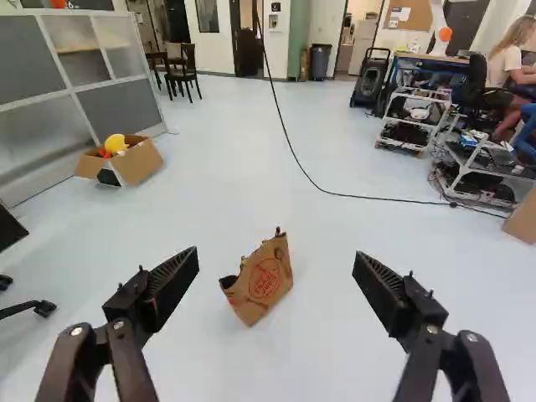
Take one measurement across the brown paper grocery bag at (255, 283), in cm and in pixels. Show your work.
Physical span ~ 33.6 cm
Opposite edges: (233, 306), (288, 251)
Span in pixels = sqrt((288 - 233)**2 + (306 - 251)**2) = 78 px
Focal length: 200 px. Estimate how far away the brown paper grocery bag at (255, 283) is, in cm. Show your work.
Distance = focal length * physical span / span in pixels = 200 * 33.6 / 78 = 86.2 cm
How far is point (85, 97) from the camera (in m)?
1.746
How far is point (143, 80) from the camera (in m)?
2.184
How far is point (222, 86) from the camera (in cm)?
540.3
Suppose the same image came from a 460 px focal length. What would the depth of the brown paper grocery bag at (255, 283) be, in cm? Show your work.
Distance = focal length * physical span / span in pixels = 460 * 33.6 / 78 = 198.2 cm
